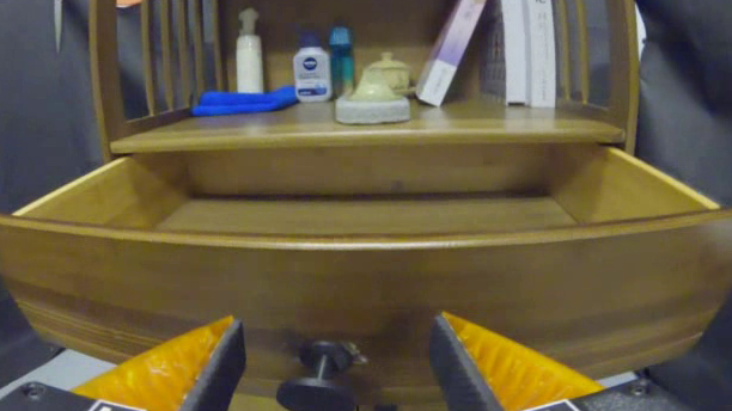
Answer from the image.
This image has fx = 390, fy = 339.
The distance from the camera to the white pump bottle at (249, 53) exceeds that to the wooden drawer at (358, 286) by 42.8 cm.
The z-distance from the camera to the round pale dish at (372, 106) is 35.1 cm.
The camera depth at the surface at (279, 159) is 47.7 cm.
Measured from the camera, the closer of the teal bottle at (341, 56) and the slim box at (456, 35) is the slim box.
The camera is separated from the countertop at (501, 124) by 34.7 cm.
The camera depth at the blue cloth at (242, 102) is 52.3 cm.
